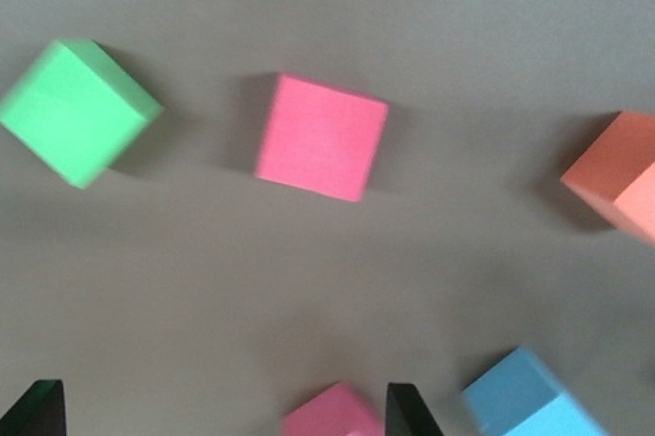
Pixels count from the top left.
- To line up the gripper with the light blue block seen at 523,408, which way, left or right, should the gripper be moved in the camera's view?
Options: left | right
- right
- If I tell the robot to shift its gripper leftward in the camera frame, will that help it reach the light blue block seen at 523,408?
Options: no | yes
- no
